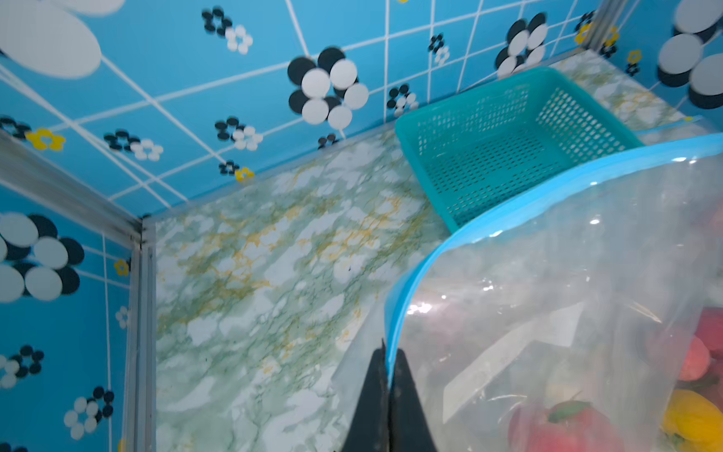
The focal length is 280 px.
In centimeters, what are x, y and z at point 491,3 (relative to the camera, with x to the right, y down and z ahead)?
(26.2, -42.1, 51.7)

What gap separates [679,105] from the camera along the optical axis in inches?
22.95

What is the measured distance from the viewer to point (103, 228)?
0.537 metres

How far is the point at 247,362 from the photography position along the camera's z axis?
1.498ft

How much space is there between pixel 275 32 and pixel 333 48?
99 millimetres

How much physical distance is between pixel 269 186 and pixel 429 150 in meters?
0.341

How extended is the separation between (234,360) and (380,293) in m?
0.243

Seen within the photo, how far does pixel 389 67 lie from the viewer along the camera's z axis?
0.553m

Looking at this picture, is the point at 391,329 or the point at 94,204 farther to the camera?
the point at 94,204

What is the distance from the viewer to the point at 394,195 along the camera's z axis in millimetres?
551

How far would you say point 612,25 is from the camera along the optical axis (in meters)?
0.625

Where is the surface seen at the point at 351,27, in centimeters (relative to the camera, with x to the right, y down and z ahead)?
(-1.7, -32.4, 46.7)

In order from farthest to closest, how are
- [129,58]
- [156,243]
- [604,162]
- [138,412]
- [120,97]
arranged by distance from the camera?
[156,243] > [138,412] > [120,97] > [129,58] > [604,162]

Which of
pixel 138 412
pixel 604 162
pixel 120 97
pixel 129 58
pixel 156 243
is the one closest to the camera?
pixel 604 162

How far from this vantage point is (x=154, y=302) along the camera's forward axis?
20.80 inches

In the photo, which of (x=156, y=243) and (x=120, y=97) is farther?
(x=156, y=243)

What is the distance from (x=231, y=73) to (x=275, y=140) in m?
0.148

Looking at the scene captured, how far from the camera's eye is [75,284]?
467 millimetres

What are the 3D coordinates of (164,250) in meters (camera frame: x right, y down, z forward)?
(-0.375, 0.042, 0.572)

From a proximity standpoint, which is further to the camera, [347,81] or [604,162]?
[347,81]

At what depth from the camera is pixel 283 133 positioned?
1.917 ft

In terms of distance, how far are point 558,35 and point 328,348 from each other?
862 millimetres

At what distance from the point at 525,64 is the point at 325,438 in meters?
0.869
